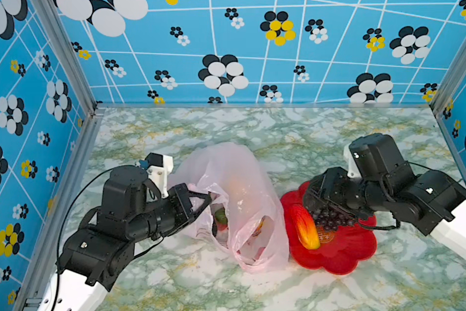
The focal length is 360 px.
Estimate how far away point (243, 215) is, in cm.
82.1
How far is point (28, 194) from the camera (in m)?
0.929
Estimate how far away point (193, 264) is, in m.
0.894
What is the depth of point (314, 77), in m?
1.191
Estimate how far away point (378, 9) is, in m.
0.997
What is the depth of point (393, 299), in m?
0.838
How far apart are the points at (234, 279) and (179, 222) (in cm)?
32.4
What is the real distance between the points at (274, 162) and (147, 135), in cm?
40.9
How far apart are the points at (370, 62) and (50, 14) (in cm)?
93.7
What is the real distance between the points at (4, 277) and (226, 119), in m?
0.724
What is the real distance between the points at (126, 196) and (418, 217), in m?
0.412
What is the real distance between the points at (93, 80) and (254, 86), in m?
0.532
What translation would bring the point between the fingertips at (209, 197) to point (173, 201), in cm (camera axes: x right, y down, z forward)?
-5.5, -0.8, -8.7
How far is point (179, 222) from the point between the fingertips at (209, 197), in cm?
10.4
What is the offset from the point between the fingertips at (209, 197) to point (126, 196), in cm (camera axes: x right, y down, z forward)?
-10.5, -3.3, -18.6
